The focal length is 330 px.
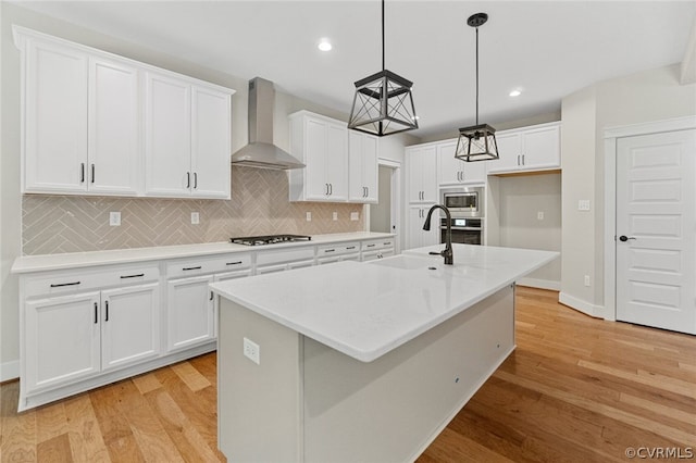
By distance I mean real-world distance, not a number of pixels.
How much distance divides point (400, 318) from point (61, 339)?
7.82ft

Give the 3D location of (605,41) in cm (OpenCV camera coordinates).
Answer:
(233, -172, 296)

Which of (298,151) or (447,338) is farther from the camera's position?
(298,151)

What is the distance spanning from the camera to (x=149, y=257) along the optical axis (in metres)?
2.54

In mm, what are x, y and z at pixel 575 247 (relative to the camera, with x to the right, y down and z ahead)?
(2918, 202, 4199)

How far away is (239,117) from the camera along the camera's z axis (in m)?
3.73

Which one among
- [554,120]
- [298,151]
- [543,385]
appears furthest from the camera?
[554,120]

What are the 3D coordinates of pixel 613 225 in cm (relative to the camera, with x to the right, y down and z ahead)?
(309, -7, 380)

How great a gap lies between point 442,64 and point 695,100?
2560mm

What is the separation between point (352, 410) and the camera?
52.9 inches

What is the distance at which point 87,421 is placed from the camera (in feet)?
6.61

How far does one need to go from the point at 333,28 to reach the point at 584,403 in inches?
133

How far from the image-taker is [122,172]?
2662mm

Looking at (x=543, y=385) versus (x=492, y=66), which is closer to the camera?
(x=543, y=385)

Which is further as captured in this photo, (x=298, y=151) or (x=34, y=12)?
(x=298, y=151)

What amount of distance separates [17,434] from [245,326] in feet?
5.49

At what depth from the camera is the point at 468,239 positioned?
539cm

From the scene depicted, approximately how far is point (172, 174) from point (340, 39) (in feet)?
6.33

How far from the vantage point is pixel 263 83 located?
12.2ft

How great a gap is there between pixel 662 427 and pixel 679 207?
256 cm

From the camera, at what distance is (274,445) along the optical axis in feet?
4.26

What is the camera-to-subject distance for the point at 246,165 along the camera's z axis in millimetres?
3754

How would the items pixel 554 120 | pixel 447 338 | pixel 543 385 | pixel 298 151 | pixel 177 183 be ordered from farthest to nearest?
1. pixel 554 120
2. pixel 298 151
3. pixel 177 183
4. pixel 543 385
5. pixel 447 338
